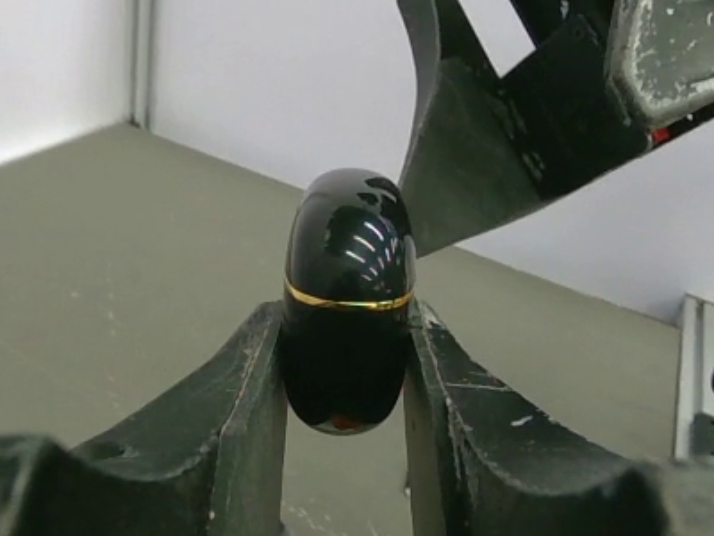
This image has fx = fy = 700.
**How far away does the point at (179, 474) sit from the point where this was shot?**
The point at (179, 474) sits about 61 millimetres away.

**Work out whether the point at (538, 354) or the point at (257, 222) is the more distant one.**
The farther one is the point at (257, 222).

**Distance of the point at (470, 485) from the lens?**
Somewhere near 67 millimetres.

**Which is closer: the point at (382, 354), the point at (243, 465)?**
The point at (243, 465) is nearer the lens.

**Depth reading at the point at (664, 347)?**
I'd say 675 millimetres.

